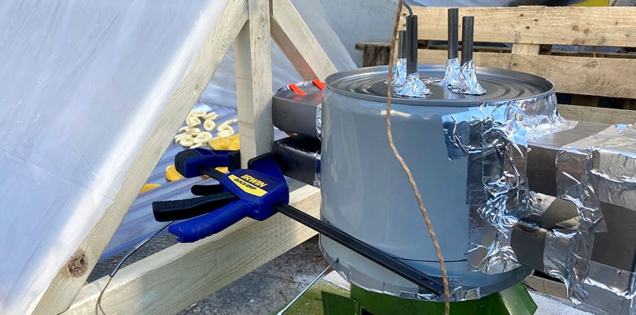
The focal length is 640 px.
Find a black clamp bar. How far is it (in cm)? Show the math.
Location: (351, 244)
Edge pixels: (201, 166), (443, 290)
Span in pixels = sqrt((443 - 201)^2 + (290 - 166)^2) = 272 px
Real span: about 32.2 cm
Depth = focal length * real span / span in pixels = 640 * 32.2 / 272 = 75.8 cm
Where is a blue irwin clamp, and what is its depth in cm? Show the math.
Location: (257, 204)
Edge pixels: (176, 166), (443, 286)
Span in pixels = sqrt((443 - 176)^2 + (286 - 166)^2) = 293 px
Real span: about 39.9 cm
Depth = focal length * real span / span in pixels = 640 * 39.9 / 293 = 87.2 cm
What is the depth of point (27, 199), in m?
0.841
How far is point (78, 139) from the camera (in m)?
0.860
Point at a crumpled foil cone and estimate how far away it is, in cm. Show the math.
Location: (413, 87)
Edge pixels: (393, 89), (425, 86)
Span in pixels = sqrt((425 - 393)^2 + (89 - 86)^2) = 32 px
Real span: about 3.9 cm
Depth = focal length * real span / span in pixels = 640 * 3.9 / 32 = 78.0 cm
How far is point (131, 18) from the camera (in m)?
0.964
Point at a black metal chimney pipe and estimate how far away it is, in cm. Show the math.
Location: (411, 44)
Edge pixels: (411, 15), (411, 73)
Span in pixels = 73 - 15 = 58 px
Real span: about 7.0 cm
Depth = focal length * real span / span in pixels = 640 * 7.0 / 58 = 77.2 cm
